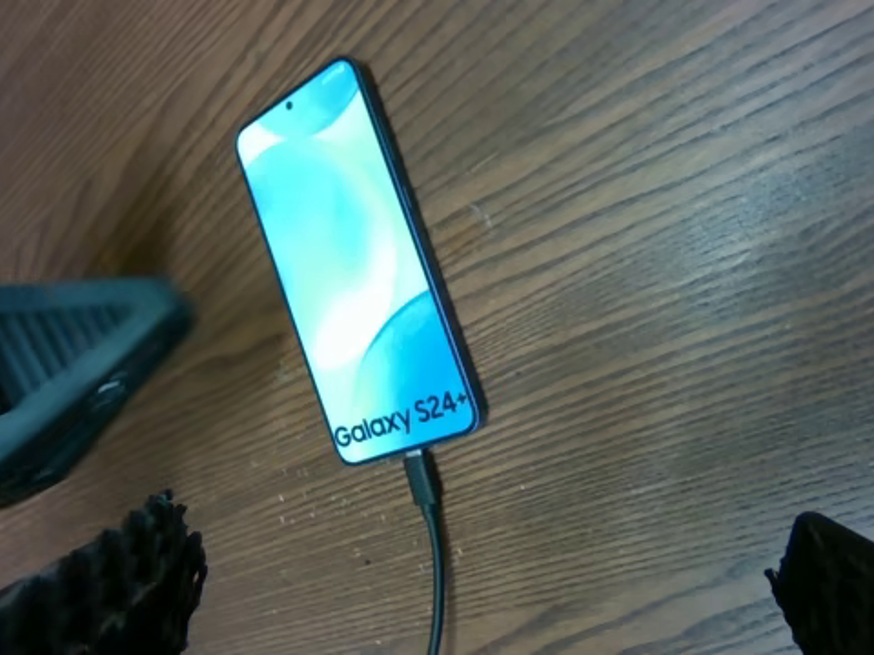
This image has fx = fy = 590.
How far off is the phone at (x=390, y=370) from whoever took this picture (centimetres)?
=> 24.0 cm
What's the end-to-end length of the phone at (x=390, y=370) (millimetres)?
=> 157 mm
